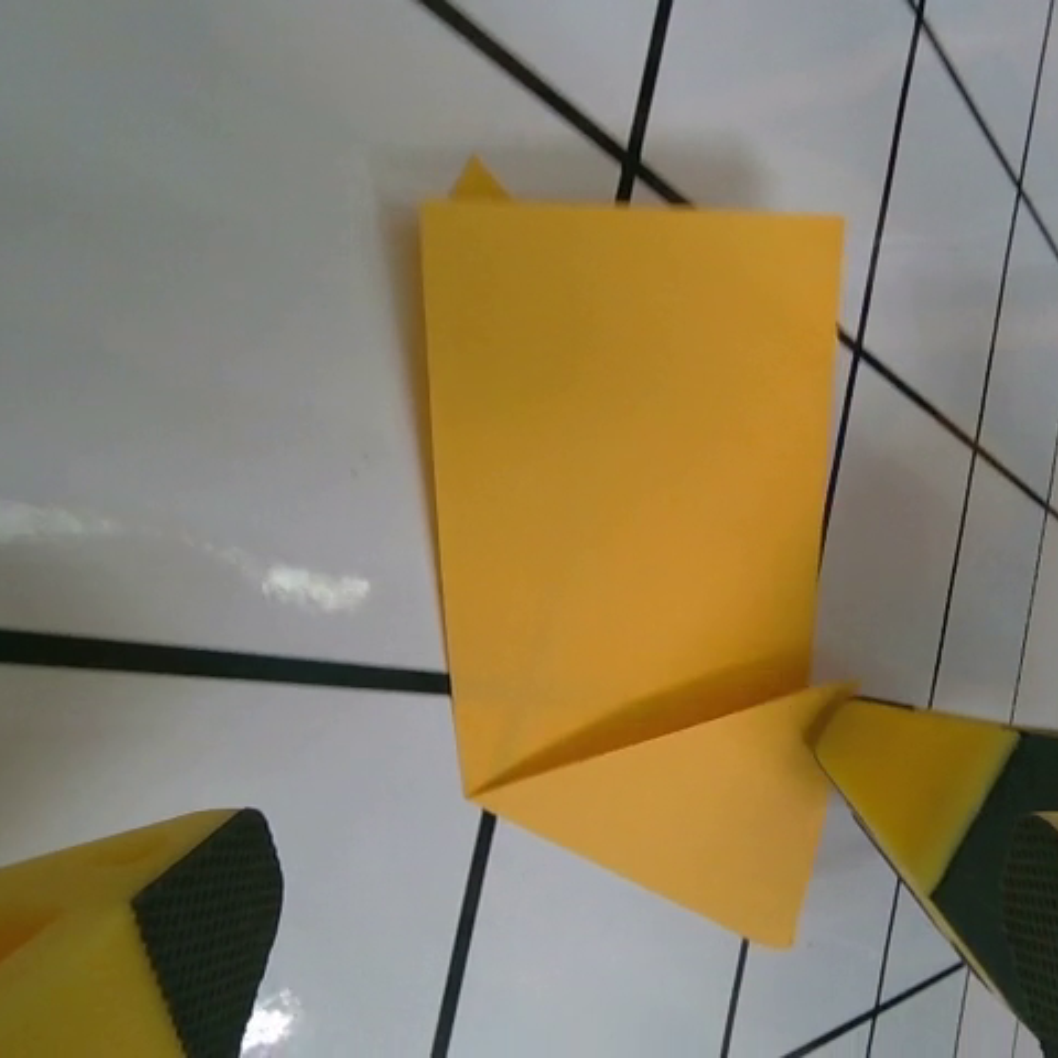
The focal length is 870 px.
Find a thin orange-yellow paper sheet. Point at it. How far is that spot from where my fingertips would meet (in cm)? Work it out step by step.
Where the fingertips would meet: at (641, 851), depth ≈ 9.4 cm
Thin orange-yellow paper sheet: at (629, 362), depth ≈ 15.7 cm
Forward = object depth − fingertip depth = 15.7 − 9.4 = 6.3 cm
Right of the fingertips ≈ -0.1 cm
Down from the fingertips ≈ -6.5 cm
Distance = √(forward² + right² + down²) = √(6.3² + (-0.1)² + (-6.5)²) = 9.1 cm
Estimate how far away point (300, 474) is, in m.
0.120
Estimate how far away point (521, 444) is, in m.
0.147
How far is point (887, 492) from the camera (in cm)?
26.3
